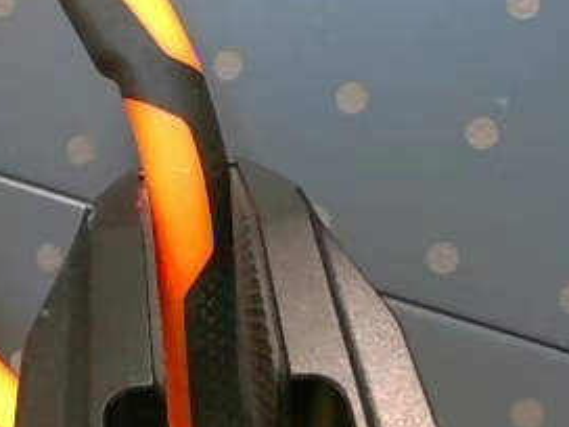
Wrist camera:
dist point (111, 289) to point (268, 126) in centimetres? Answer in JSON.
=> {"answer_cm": 8.5}
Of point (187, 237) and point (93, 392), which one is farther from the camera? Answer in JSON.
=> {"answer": "point (187, 237)"}
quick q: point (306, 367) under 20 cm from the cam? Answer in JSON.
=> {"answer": true}
